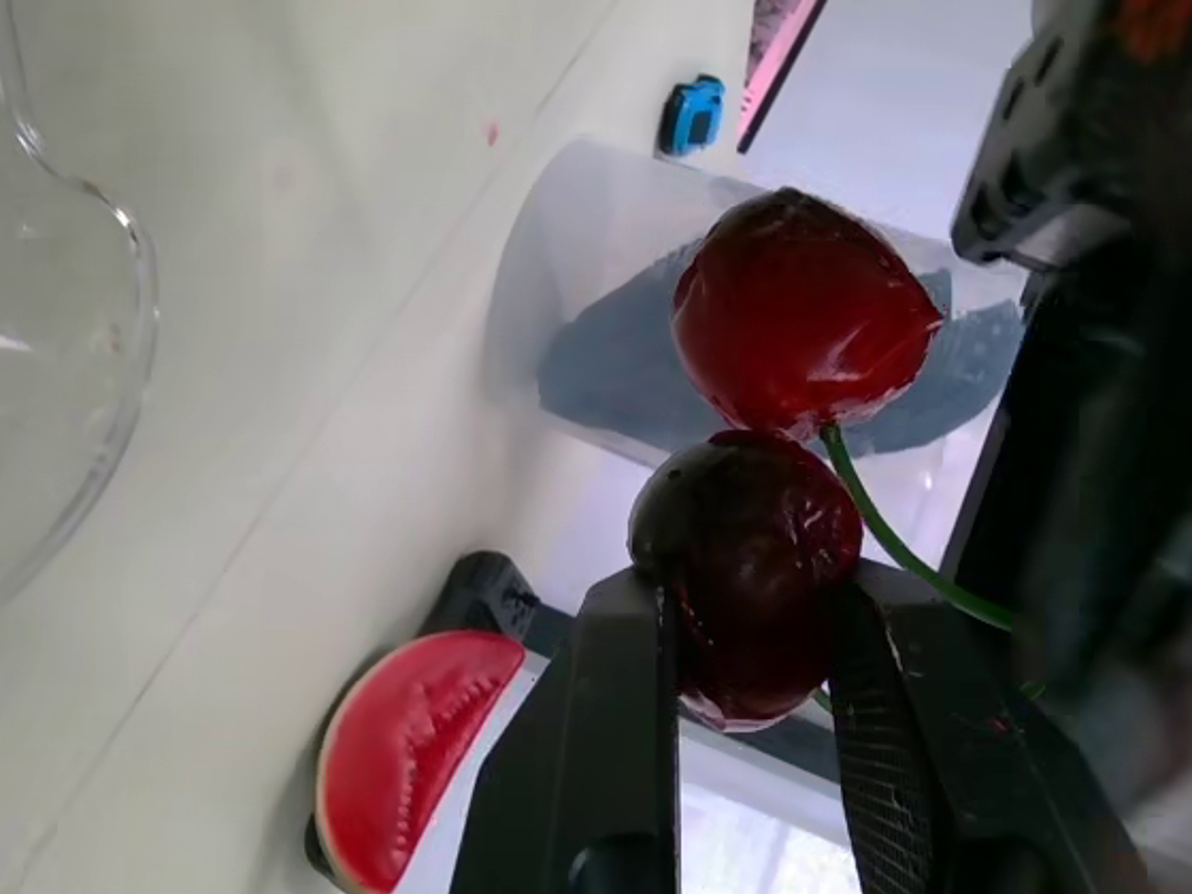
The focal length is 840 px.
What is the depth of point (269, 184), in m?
0.244
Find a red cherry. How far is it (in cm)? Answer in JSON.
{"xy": [805, 309], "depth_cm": 9.8}
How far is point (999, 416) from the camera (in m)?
0.114
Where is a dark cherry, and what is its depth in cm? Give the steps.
Location: (741, 571)
Opposite edges: (711, 437), (803, 700)
Apparent span = sqrt((803 - 711)^2 + (700 - 437)^2) = 279 px
Real span ≈ 3.2 cm
Distance from the camera = focal length * real span / apparent span = 840 * 3.2 / 279 = 9.6 cm
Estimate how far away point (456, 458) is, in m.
0.454
